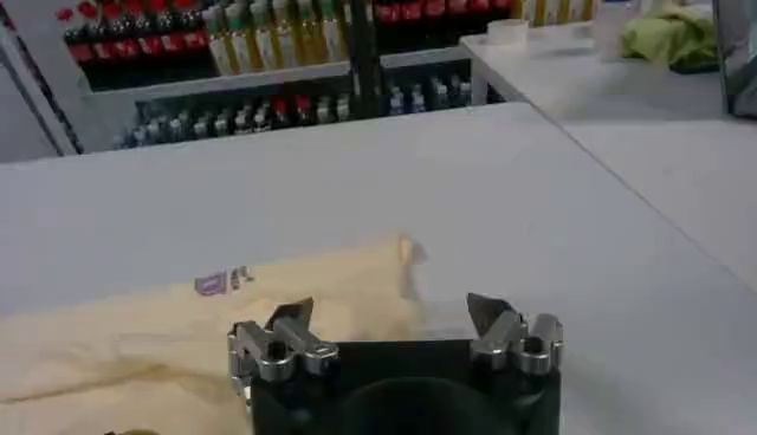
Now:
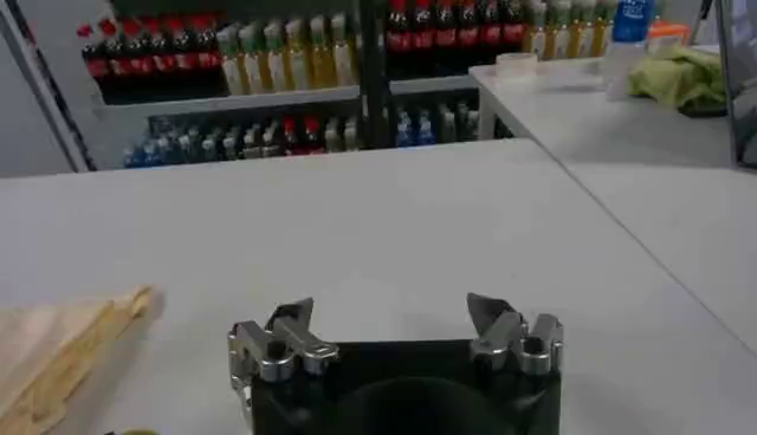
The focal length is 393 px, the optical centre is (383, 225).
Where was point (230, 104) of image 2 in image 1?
[220, 85]
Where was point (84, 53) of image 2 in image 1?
[66, 38]
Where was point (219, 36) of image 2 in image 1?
[204, 14]
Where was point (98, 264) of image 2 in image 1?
[105, 239]
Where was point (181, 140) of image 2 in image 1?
[172, 124]
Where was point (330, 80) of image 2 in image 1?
[320, 57]
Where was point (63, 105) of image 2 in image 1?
[49, 94]
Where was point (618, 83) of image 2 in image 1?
[610, 45]
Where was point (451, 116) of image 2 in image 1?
[443, 89]
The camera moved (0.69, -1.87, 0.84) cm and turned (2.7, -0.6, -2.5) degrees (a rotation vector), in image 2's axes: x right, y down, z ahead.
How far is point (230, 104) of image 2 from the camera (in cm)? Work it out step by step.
In image 1: (220, 85)
Lens distortion: small
Corrected for the turn = (220, 85) rotated by (-2.7, 0.6, 2.5) degrees = (233, 99)
Disparity in y = 99 - 104 = -5 px, too small to triangulate
Depth by eye ~ 126.5 cm
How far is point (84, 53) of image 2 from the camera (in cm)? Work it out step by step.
In image 1: (66, 38)
Lens distortion: small
Corrected for the turn = (66, 38) rotated by (-2.7, 0.6, 2.5) degrees = (87, 49)
Disparity in y = 49 - 53 = -4 px, too small to triangulate
Depth by eye ~ 121.3 cm
